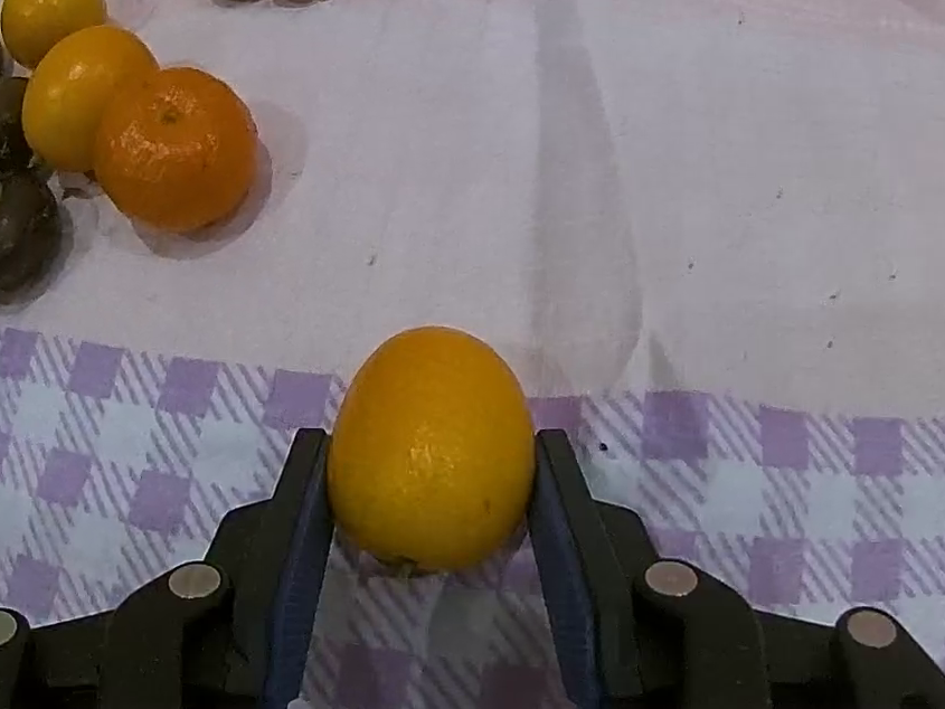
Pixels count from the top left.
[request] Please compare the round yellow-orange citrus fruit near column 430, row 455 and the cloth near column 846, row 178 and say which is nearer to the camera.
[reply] Pretty sure it's the round yellow-orange citrus fruit.
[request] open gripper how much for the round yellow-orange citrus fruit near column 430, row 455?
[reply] Looks like 33 millimetres.
